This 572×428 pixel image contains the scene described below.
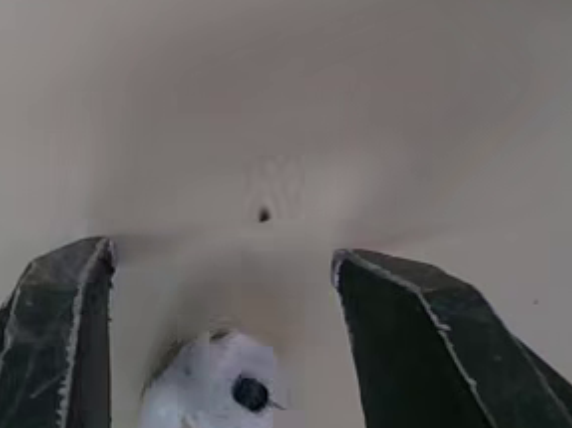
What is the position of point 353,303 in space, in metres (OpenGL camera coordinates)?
(0.008, -0.010, -0.094)

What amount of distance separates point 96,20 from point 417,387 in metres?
0.057

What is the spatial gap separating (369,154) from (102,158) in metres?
0.035

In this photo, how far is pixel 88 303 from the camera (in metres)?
0.076

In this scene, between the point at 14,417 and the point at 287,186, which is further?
the point at 287,186

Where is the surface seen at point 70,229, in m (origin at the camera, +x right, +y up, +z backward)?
(-0.029, -0.002, -0.103)

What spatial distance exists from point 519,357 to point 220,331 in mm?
47

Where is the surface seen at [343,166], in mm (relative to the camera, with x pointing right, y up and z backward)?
(7, 6, -106)

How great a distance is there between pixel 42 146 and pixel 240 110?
0.026 meters

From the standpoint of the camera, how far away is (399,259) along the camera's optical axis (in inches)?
3.66

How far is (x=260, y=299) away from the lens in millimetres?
110

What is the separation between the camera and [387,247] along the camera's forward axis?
11.0 cm

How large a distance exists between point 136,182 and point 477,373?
51mm

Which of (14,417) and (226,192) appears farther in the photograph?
(226,192)

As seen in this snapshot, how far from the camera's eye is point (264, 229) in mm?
107

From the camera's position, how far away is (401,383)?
82 millimetres

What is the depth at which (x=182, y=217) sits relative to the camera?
105 millimetres

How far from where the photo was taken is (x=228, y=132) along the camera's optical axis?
0.102m

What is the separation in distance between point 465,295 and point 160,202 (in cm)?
4.3

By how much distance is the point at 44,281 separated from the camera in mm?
76
